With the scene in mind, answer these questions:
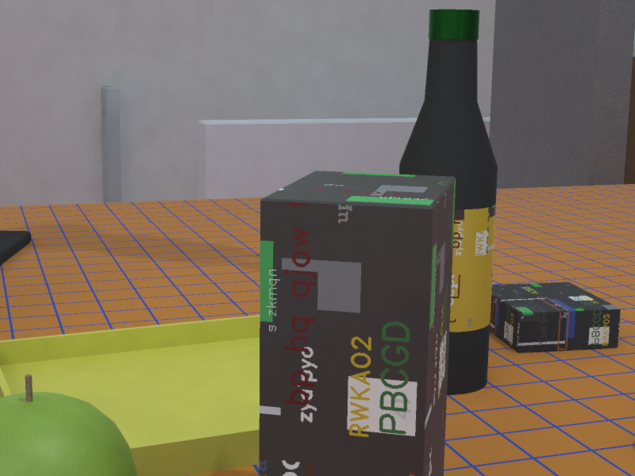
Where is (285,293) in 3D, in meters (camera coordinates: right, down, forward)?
(-0.012, 0.020, 0.369)

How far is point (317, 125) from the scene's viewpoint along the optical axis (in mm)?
2154

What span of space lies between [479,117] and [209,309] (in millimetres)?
303

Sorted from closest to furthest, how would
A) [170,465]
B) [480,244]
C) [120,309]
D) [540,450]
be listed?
1. [170,465]
2. [540,450]
3. [480,244]
4. [120,309]

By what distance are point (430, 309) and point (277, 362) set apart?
60mm

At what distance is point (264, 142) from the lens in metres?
2.12

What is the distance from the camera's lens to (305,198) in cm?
36.5

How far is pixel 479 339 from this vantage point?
62.0 centimetres

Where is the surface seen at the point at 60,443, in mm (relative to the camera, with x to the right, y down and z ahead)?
(-94, 75, 368)

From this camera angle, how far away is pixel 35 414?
1.237 ft

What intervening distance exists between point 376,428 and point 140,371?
1.001ft

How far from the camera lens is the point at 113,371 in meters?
0.64

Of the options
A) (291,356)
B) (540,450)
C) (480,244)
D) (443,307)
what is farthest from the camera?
(480,244)

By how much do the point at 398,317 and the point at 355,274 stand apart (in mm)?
22

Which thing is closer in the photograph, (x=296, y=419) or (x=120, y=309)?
(x=296, y=419)

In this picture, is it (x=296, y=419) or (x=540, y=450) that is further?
(x=540, y=450)

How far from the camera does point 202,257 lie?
1002mm

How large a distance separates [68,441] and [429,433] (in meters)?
0.14

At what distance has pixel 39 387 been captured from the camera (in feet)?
2.01

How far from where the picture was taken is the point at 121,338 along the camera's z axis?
681 mm

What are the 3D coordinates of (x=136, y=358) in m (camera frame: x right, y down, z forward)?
(-0.120, 0.080, 0.671)

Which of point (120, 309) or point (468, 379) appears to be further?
point (120, 309)

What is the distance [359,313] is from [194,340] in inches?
14.06
